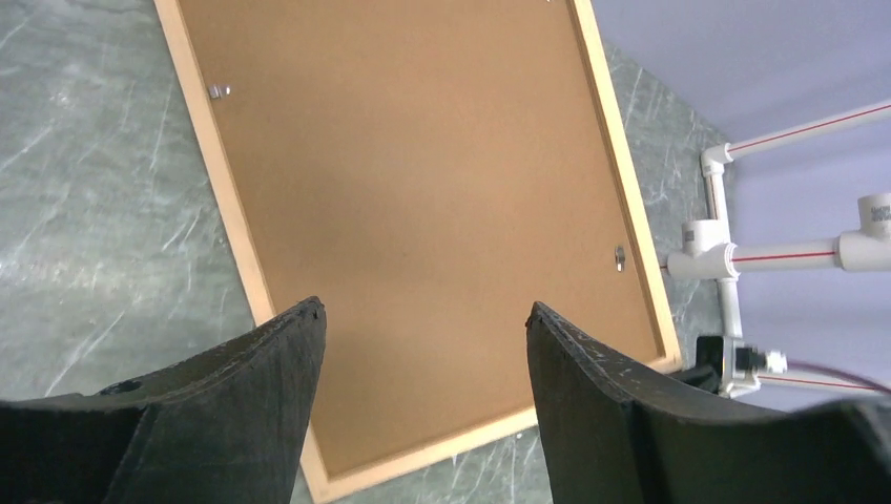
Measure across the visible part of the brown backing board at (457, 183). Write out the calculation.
Physical span ≈ 33.7 cm
Opposite edges: (234, 252), (623, 132)
Span in the image = sqrt((623 - 234)^2 + (252 - 132)^2) = 407 px
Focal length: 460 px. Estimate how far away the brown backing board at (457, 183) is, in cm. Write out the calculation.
Depth = focal length * physical span / span in the image = 460 * 33.7 / 407 = 38.1 cm
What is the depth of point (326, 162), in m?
0.356
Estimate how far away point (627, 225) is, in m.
0.401
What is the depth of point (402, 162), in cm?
36.7
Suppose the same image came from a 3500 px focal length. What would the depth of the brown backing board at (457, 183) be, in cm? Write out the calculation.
Depth = focal length * physical span / span in the image = 3500 * 33.7 / 407 = 289.8 cm
